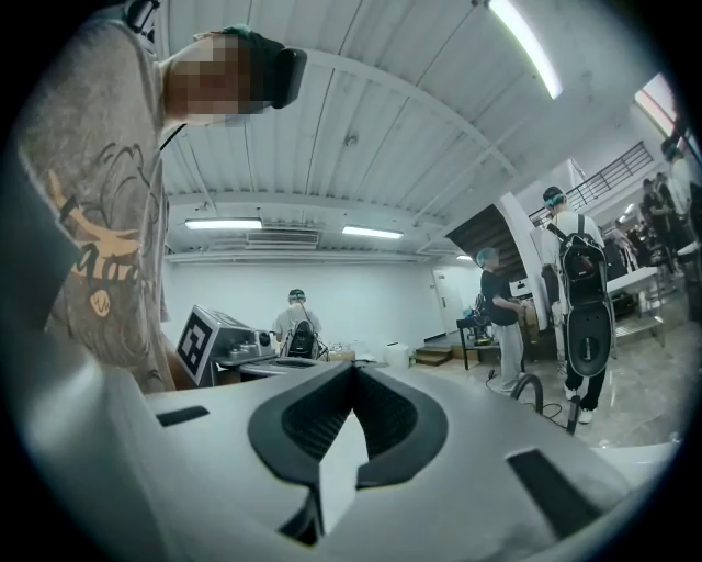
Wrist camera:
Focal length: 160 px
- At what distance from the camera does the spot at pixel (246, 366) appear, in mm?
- 143 mm, roughly.
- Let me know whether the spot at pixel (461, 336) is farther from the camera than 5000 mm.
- no
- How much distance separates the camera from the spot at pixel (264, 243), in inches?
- Close to 112.7 in.
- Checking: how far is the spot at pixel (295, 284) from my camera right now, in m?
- That's 3.562 m.
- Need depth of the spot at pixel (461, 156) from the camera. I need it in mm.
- Its depth is about 1685 mm.
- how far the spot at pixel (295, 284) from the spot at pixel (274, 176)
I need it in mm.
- About 2275 mm apart.
